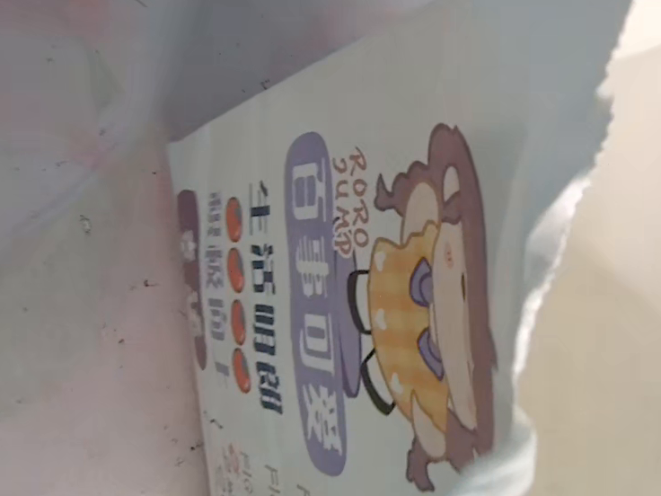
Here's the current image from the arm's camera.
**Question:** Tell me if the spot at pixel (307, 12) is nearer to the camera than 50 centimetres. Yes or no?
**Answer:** yes

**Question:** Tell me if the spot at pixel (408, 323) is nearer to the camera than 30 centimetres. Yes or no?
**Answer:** yes

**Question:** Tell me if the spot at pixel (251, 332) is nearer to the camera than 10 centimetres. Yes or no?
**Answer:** no

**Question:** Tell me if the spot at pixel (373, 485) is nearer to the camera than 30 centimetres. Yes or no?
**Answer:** yes

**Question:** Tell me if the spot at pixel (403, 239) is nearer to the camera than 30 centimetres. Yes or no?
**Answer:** yes

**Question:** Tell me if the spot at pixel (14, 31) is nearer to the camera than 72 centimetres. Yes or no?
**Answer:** yes

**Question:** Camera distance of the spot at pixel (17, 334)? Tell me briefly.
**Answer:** Somewhere near 31.8 centimetres.

